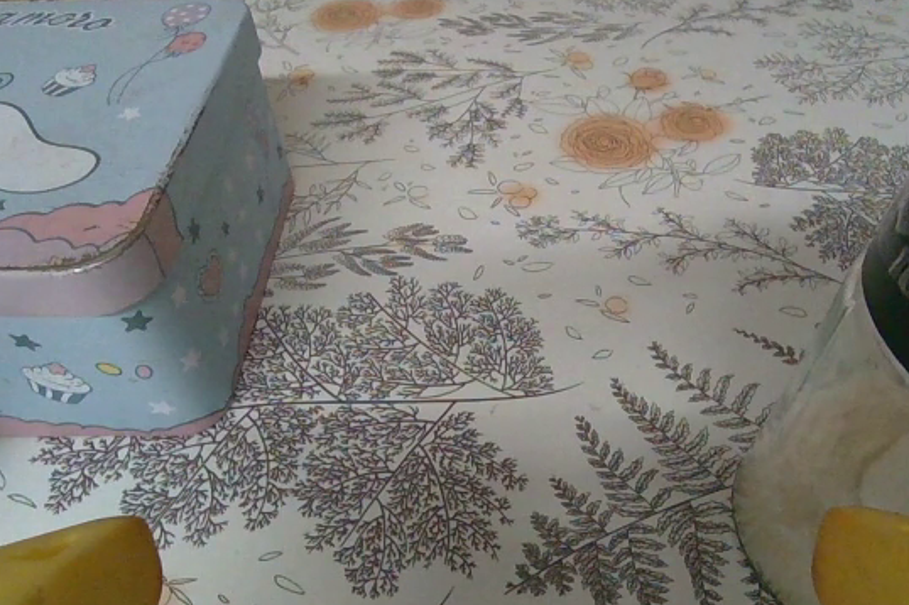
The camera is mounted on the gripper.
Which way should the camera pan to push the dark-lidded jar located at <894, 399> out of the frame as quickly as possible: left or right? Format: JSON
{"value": "left"}
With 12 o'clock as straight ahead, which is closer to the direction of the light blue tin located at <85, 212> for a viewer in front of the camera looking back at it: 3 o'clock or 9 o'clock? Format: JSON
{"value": "3 o'clock"}
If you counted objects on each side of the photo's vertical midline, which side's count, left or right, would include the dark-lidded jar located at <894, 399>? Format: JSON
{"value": "right"}
